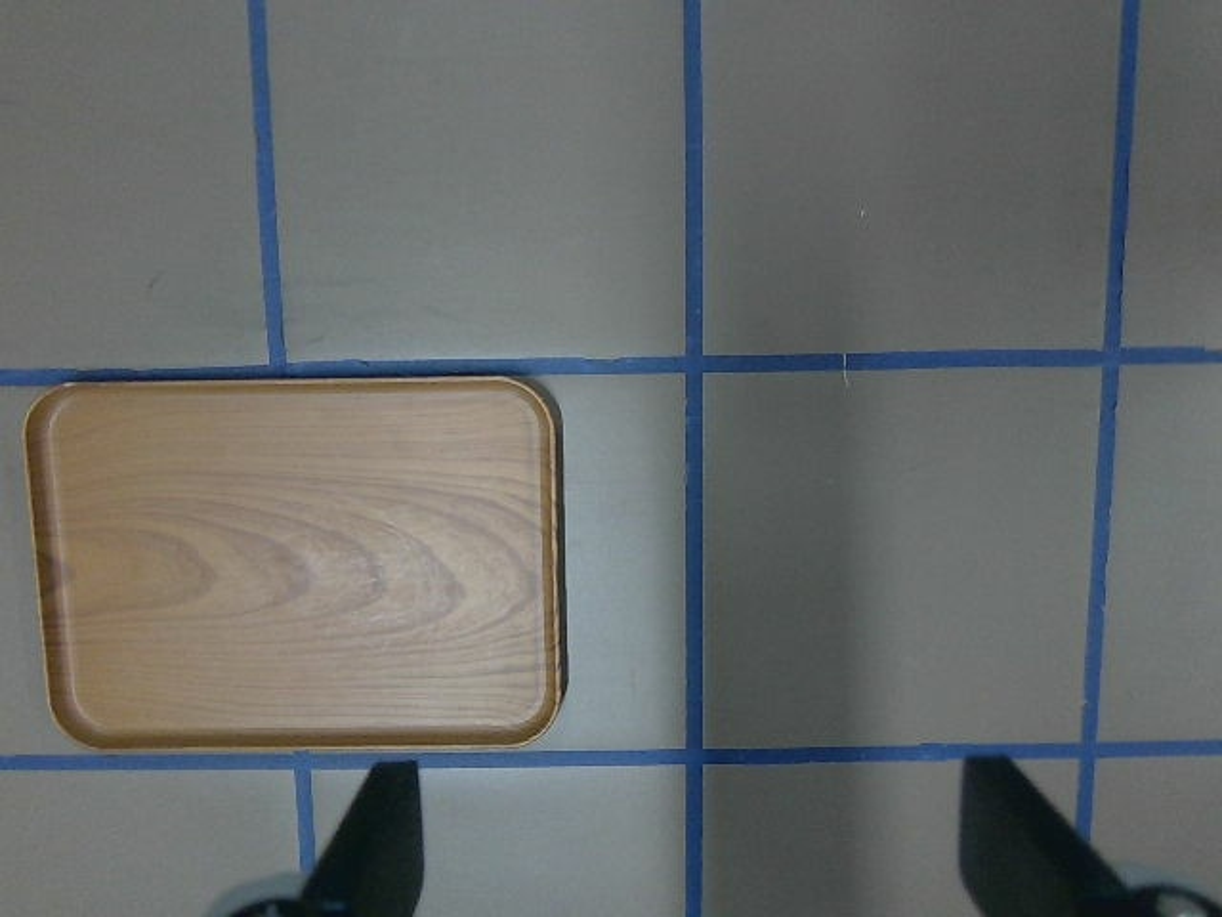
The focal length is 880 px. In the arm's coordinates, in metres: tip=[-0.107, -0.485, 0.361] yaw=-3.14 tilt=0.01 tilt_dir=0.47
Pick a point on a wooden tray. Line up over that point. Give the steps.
Wooden tray: at (296, 562)
Going straight down, the gripper lands at: (645, 489)
Gap right in the picture ≈ -0.209 m
Gap up in the picture ≈ -0.042 m
Picture right, in the arm's axes = (cos(yaw), sin(yaw)) = (cos(-3.14), sin(-3.14)) = (-1.000, -0.002)
Picture up, in the arm's axes = (-sin(yaw), cos(yaw)) = (0.002, -1.000)
Move = gap right × picture right + gap up × picture up = -0.209 × (-1.000, -0.002) + (-0.042) × (0.002, -1.000) = (0.209, 0.042) m
Goal = tip + move = (-0.107, -0.485) + (0.209, 0.042) = (0.102, -0.443) m
Length of the move = √(0.209² + 0.042²) = 0.213 m
Already lined up (within 0.02 m)? 0.213 ≥ 0.02, so no
